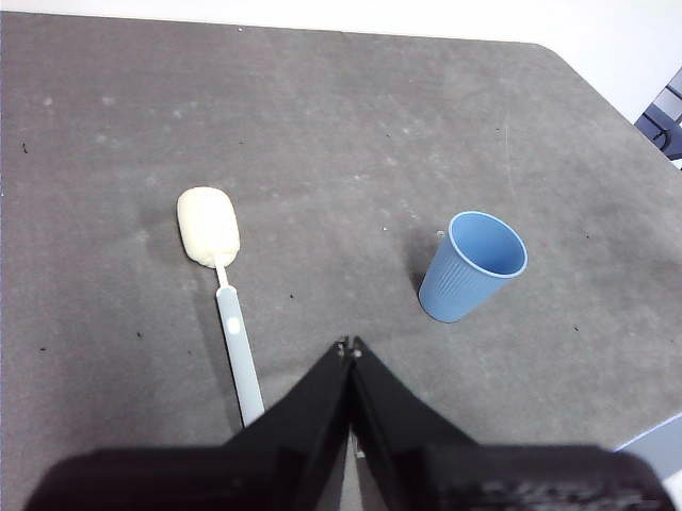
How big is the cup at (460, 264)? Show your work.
Physical size: about 11.8 cm
Endpoints: (419, 296), (510, 227)
Size in pixels = sqrt((510 - 419)^2 + (296 - 227)^2) = 114 px
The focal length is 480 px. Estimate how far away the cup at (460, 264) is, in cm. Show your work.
Distance from the camera = focal length * physical size / size in pixels = 480 * 11.8 / 114 = 49.7 cm
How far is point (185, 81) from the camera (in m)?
0.656
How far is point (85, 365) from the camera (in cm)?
39.2
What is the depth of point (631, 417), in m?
0.529
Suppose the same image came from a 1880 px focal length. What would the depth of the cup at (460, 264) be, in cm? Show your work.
Distance from the camera = focal length * physical size / size in pixels = 1880 * 11.8 / 114 = 194.6 cm
